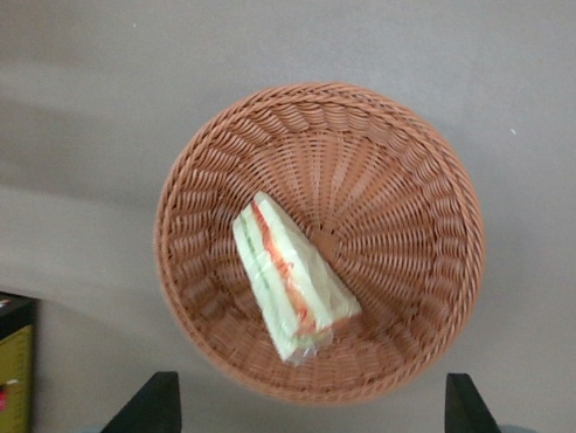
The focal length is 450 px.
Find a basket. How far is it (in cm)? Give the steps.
Position in the image: (374, 186)
Endpoints: (155, 243), (483, 243)
Apparent size = 483 − 155 = 328 px
Actual size ≈ 29.0 cm
Depth = focal length × actual size ÷ apparent size = 450 × 29.0 ÷ 328 = 39.8 cm
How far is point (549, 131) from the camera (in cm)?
42.7
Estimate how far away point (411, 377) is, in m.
0.419
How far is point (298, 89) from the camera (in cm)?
37.3
